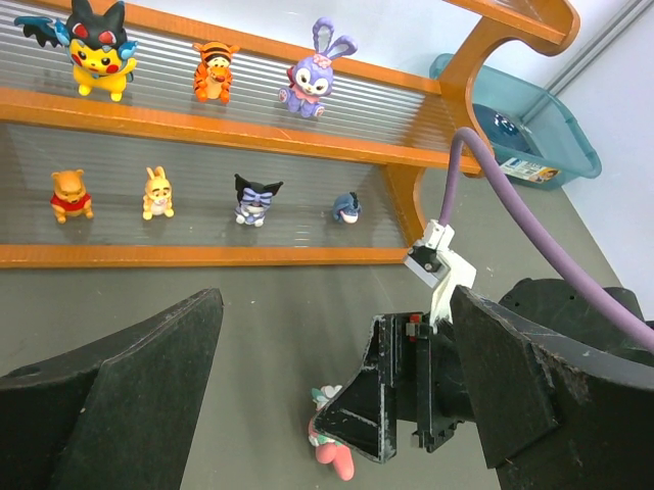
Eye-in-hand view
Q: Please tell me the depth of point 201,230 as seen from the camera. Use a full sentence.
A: Relative to the camera, point 201,230 sits at a depth of 43.2 centimetres.
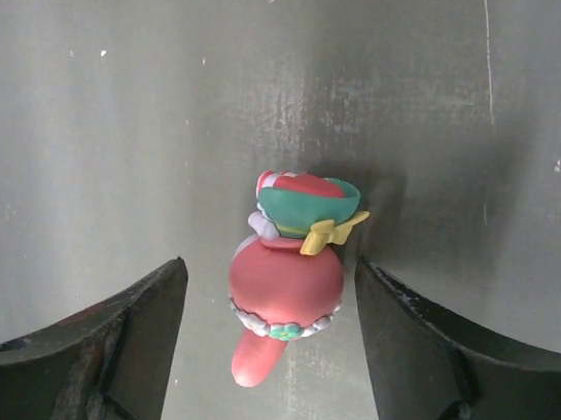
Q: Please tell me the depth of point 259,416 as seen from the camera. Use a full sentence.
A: Relative to the camera, point 259,416 sits at a depth of 20.8 centimetres.
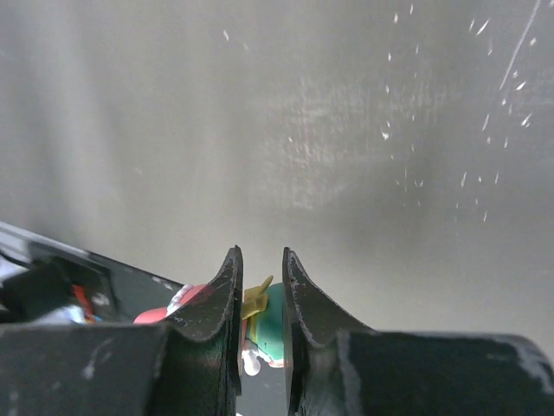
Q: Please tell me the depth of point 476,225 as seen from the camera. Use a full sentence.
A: Relative to the camera, point 476,225 sits at a depth of 15.9 centimetres.
